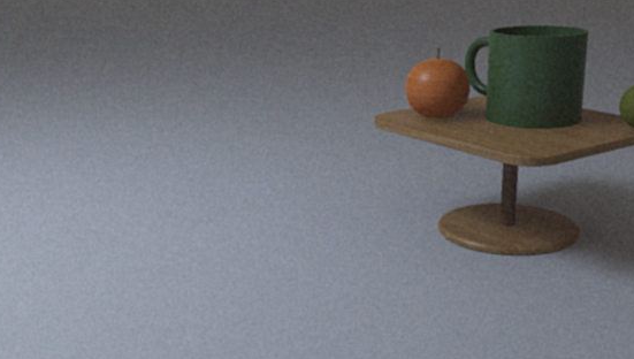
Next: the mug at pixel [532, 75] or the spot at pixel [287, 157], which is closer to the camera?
Between the mug at pixel [532, 75] and the spot at pixel [287, 157], the one that comes first in depth is the mug at pixel [532, 75].
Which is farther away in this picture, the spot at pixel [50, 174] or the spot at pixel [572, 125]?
Looking at the spot at pixel [50, 174] and the spot at pixel [572, 125], the one further back is the spot at pixel [50, 174].
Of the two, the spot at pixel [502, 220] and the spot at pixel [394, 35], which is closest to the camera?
The spot at pixel [502, 220] and the spot at pixel [394, 35] differ in depth, and the closer of them is the spot at pixel [502, 220].
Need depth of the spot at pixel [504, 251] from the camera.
The spot at pixel [504, 251] appears at a camera distance of 759 mm.
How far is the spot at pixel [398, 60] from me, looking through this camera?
The range from the camera to the spot at pixel [398, 60] is 1875 mm.
